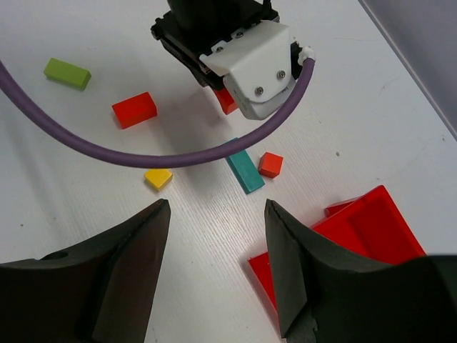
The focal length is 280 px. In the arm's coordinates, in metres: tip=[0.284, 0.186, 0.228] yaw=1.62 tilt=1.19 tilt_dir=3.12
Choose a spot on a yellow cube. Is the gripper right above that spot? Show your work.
Yellow cube: at (158, 178)
Going straight down, the gripper lands at: (190, 237)
Gap right in the image ≈ -0.045 m
Gap up in the image ≈ 0.066 m
Image right, in the arm's axes = (cos(yaw), sin(yaw)) = (cos(1.62), sin(1.62)) = (-0.049, 0.999)
Image up, in the arm's axes = (-sin(yaw), cos(yaw)) = (-0.999, -0.049)
Move = gap right × image right + gap up × image up = -0.045 × (-0.049, 0.999) + 0.066 × (-0.999, -0.049) = (-0.064, -0.048) m
New position = tip + move = (0.284, 0.186) + (-0.064, -0.048) = (0.220, 0.138) m
Length of the move = √((-0.064)² + (-0.048)²) = 0.080 m
Lined up (within 0.02 m)? 0.080 ≥ 0.02, so no
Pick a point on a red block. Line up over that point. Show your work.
Red block: at (138, 108)
Going straight down, the gripper lands at: (190, 237)
Gap right in the image ≈ -0.076 m
Gap up in the image ≈ 0.155 m
Image right, in the arm's axes = (cos(yaw), sin(yaw)) = (cos(1.62), sin(1.62)) = (-0.049, 0.999)
Image up, in the arm's axes = (-sin(yaw), cos(yaw)) = (-0.999, -0.049)
Move = gap right × image right + gap up × image up = -0.076 × (-0.049, 0.999) + 0.155 × (-0.999, -0.049) = (-0.151, -0.084) m
New position = tip + move = (0.284, 0.186) + (-0.151, -0.084) = (0.133, 0.102) m
Length of the move = √((-0.151)² + (-0.084)²) = 0.173 m
Already lined up (within 0.02 m)? 0.173 ≥ 0.02, so no
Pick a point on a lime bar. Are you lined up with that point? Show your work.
Lime bar: at (59, 71)
Going straight down, the gripper lands at: (190, 237)
Gap right in the image ≈ -0.183 m
Gap up in the image ≈ 0.205 m
Image right, in the arm's axes = (cos(yaw), sin(yaw)) = (cos(1.62), sin(1.62)) = (-0.049, 0.999)
Image up, in the arm's axes = (-sin(yaw), cos(yaw)) = (-0.999, -0.049)
Move = gap right × image right + gap up × image up = -0.183 × (-0.049, 0.999) + 0.205 × (-0.999, -0.049) = (-0.196, -0.193) m
New position = tip + move = (0.284, 0.186) + (-0.196, -0.193) = (0.088, -0.007) m
Length of the move = √((-0.196)² + (-0.193)²) = 0.275 m
Lined up (within 0.02 m)? 0.275 ≥ 0.02, so no
